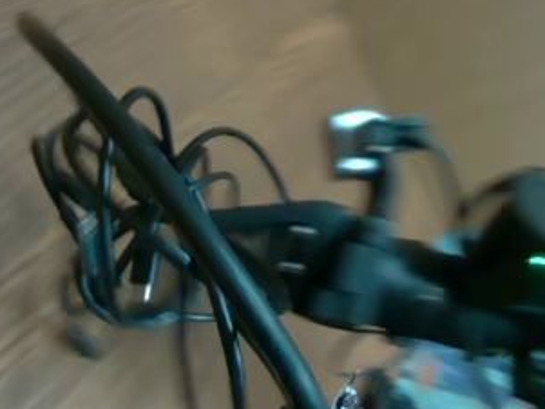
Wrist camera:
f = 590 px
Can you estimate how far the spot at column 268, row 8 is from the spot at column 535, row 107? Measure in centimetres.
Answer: My estimate is 43.6 cm.
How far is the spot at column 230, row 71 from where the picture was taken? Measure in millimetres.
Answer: Roughly 622 mm.
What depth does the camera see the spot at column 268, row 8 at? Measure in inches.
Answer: It's about 28.4 in away.
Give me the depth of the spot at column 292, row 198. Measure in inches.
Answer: 25.8 in from the camera.
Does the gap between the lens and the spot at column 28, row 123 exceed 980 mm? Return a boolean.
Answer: false
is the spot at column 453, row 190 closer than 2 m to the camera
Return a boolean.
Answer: true
